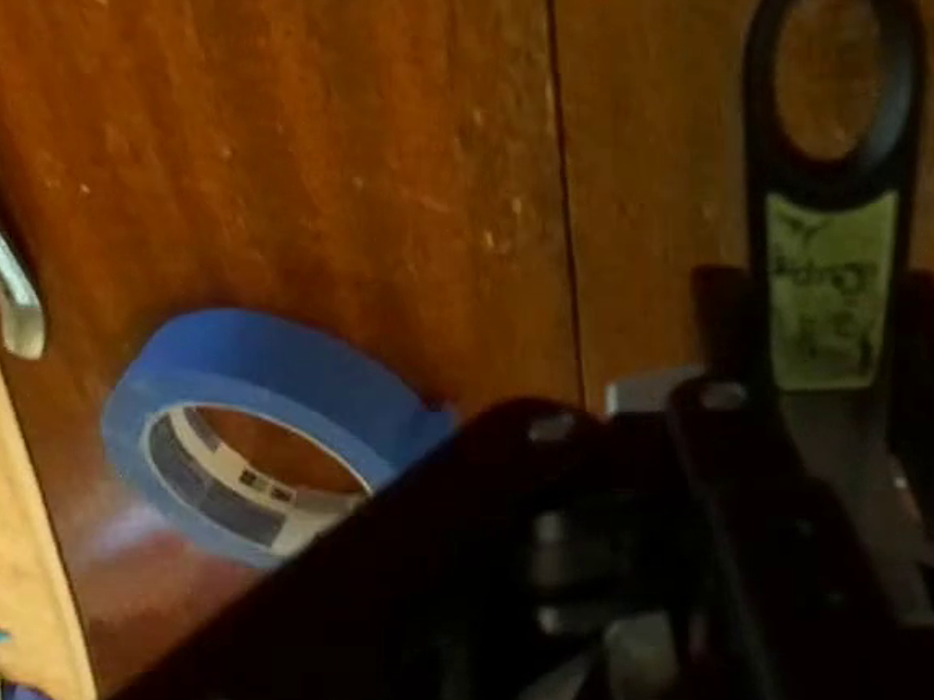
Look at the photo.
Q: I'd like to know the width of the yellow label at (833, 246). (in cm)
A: 1.5 centimetres
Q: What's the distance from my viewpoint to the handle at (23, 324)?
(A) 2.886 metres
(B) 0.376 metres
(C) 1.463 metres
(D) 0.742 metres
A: B
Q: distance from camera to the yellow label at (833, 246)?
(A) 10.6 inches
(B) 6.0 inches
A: B
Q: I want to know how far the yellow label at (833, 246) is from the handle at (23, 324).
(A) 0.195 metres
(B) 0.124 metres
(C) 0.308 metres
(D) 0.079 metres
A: C
